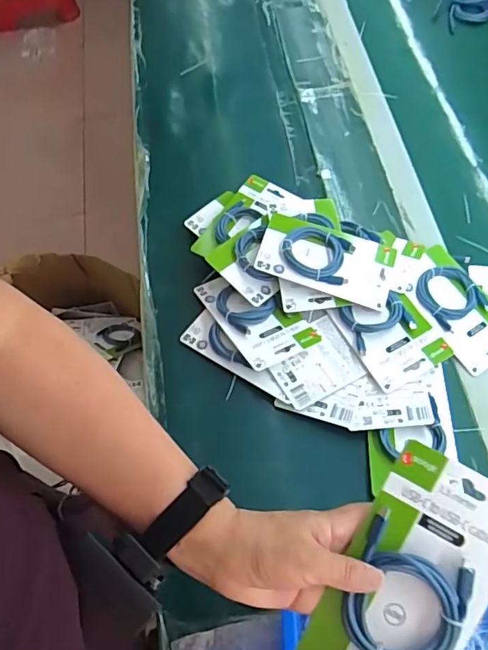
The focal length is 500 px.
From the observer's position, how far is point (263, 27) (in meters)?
1.042

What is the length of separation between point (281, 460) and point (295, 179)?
460mm

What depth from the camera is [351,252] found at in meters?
0.675

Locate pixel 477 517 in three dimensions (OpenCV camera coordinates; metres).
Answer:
(0.166, 0.136, 0.347)

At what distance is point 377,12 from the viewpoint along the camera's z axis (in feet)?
3.767

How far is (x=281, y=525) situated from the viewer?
339mm

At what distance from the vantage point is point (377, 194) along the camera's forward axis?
792mm

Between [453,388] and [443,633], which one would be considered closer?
[443,633]

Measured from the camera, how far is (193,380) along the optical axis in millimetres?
654

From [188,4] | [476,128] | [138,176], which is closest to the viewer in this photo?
[138,176]

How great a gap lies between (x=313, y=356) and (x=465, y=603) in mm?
350

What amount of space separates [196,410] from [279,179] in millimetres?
413

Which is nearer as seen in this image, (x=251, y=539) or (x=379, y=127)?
(x=251, y=539)

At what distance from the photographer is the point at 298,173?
32.30 inches

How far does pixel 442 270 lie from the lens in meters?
0.683

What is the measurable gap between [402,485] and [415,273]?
0.394m

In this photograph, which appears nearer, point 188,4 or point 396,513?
point 396,513

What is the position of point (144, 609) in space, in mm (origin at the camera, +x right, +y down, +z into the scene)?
(-63, 179, 310)

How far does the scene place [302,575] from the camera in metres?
0.321

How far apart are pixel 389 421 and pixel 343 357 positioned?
4.01 inches

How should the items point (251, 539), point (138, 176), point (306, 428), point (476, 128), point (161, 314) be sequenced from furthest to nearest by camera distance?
point (476, 128), point (138, 176), point (161, 314), point (306, 428), point (251, 539)

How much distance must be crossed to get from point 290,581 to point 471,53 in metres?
1.071

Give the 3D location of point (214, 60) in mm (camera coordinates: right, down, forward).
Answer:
(-55, -496, 977)
